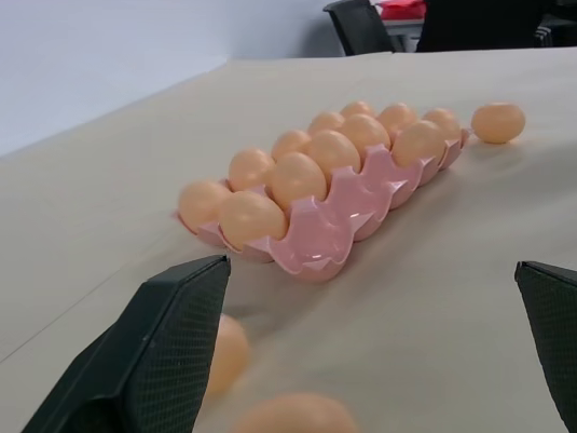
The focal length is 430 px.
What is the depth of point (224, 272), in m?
0.099
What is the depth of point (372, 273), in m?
0.263
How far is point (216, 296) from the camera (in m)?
0.093
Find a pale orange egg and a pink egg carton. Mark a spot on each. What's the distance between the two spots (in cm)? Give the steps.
Pale orange egg: pixel (249, 216), depth ~ 25.5 cm
Pink egg carton: pixel (314, 249), depth ~ 25.1 cm
Offset across the image ~ 4.4 cm
Depth offset = 25.5 - 25.1 = 0.4 cm
Total distance = sqrt(offset across the image**2 + depth offset**2) = sqrt(4.4**2 + 0.4**2) = 4.4 cm
